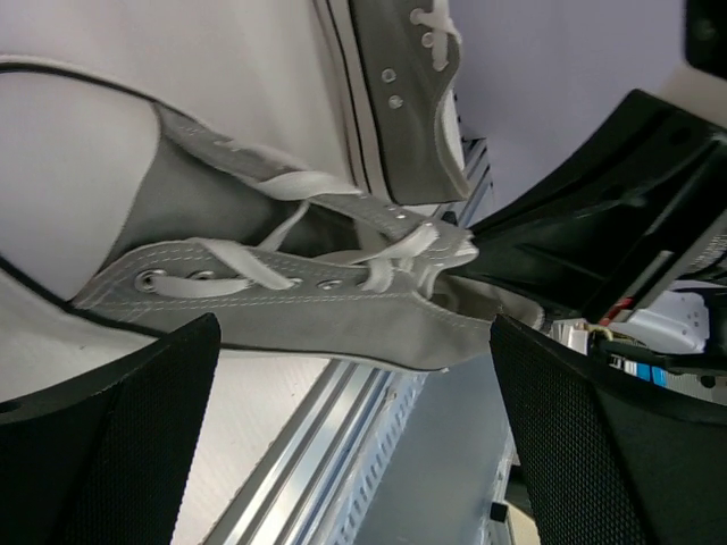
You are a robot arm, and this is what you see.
The photo places the spot at [702, 261] at a depth of 22 centimeters.
The photo places the spot at [654, 499] at a depth of 7 centimeters.
The photo places the spot at [563, 311] at a depth of 23 centimeters.
